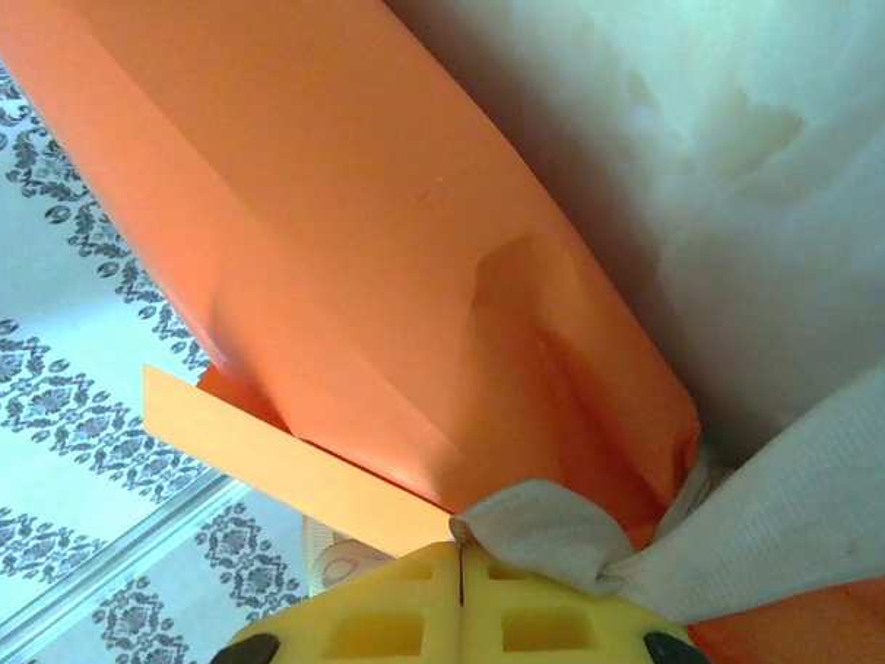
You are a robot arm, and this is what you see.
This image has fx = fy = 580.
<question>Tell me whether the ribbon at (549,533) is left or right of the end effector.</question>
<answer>Right!</answer>
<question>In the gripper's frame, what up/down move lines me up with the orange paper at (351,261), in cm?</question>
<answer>It's 5.0 cm up.</answer>
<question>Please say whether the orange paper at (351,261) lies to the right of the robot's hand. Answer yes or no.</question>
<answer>No.</answer>
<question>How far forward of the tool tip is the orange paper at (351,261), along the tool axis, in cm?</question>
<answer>The orange paper at (351,261): 0.9 cm.</answer>
